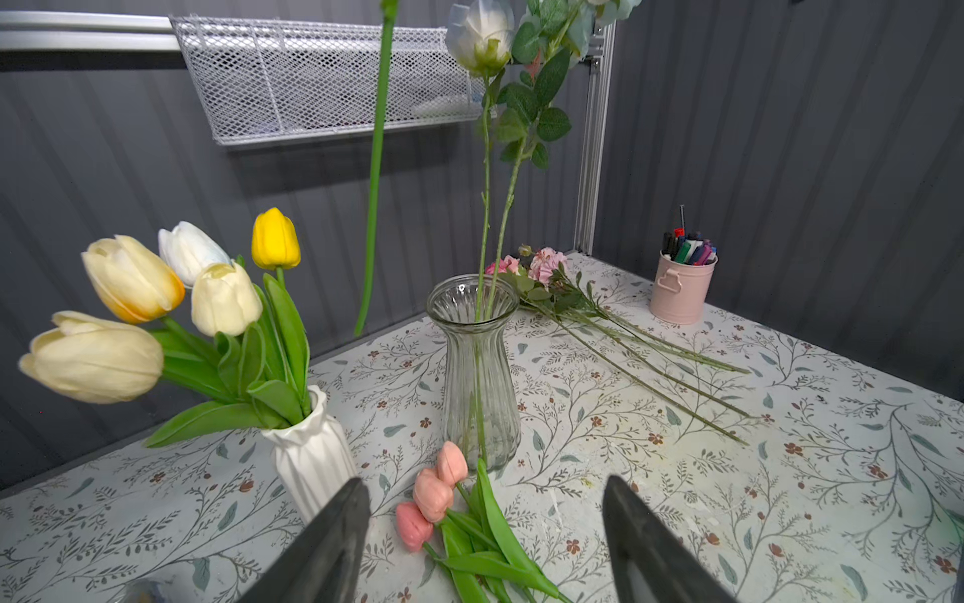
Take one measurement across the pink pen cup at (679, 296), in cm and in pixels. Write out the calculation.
Actual size: about 10.9 cm
Edges: (674, 322), (687, 265)
Size in the image = sqrt((687 - 674)^2 + (322 - 265)^2) = 58 px
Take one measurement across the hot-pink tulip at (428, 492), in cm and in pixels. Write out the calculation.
Actual size: about 4.2 cm
Edges: (416, 480), (445, 510)
Size in the image = sqrt((445 - 416)^2 + (510 - 480)^2) = 42 px
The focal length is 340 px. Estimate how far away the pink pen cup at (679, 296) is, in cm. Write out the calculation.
Distance from the camera = focal length * actual size / size in the image = 340 * 10.9 / 58 = 63.9 cm
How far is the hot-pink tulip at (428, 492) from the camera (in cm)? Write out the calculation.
Distance from the camera = focal length * actual size / size in the image = 340 * 4.2 / 42 = 34.0 cm
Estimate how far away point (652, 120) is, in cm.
74.2
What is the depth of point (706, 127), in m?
0.664
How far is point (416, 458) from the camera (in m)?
0.444
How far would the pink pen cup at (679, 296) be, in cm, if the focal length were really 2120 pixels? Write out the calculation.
Distance from the camera = focal length * actual size / size in the image = 2120 * 10.9 / 58 = 398.4 cm
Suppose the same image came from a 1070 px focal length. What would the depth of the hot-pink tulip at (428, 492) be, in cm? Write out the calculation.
Distance from the camera = focal length * actual size / size in the image = 1070 * 4.2 / 42 = 107.0 cm
